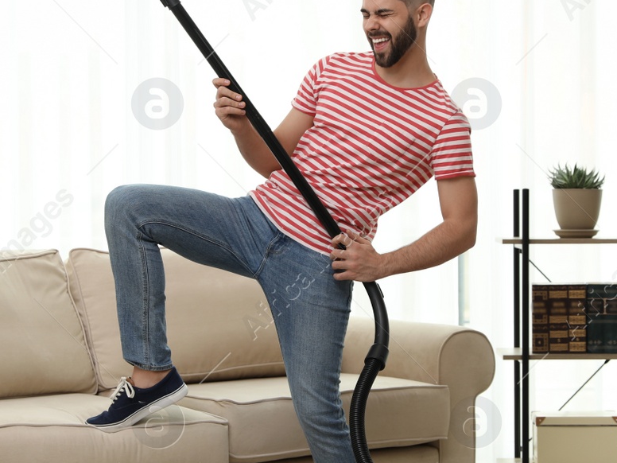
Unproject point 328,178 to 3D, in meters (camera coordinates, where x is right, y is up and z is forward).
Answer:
(0.05, 0.13, 2.61)

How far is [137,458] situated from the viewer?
257 cm

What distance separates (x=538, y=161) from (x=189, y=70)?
126cm

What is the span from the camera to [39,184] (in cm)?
377

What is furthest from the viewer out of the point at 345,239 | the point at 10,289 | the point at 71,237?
the point at 71,237

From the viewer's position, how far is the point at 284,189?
103 inches

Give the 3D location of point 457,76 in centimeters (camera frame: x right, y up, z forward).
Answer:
(52, 54, 383)

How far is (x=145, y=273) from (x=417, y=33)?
847 mm

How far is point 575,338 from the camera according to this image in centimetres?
342

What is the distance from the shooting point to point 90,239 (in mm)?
3794

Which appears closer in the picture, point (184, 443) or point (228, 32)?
point (184, 443)

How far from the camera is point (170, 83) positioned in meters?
3.80

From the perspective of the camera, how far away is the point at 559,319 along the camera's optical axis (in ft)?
11.3

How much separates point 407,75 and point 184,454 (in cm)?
105

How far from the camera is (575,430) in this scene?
3375mm

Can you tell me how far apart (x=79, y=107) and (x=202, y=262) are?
1.40 meters

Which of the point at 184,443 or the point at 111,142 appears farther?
the point at 111,142

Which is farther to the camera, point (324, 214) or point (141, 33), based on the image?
point (141, 33)

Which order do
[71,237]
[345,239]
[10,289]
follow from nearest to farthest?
[345,239] → [10,289] → [71,237]

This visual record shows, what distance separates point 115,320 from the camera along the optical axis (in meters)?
3.22

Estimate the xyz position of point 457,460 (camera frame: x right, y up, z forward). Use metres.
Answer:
(0.42, -0.65, 3.07)

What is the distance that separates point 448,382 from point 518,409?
55 centimetres

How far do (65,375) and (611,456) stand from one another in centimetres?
167
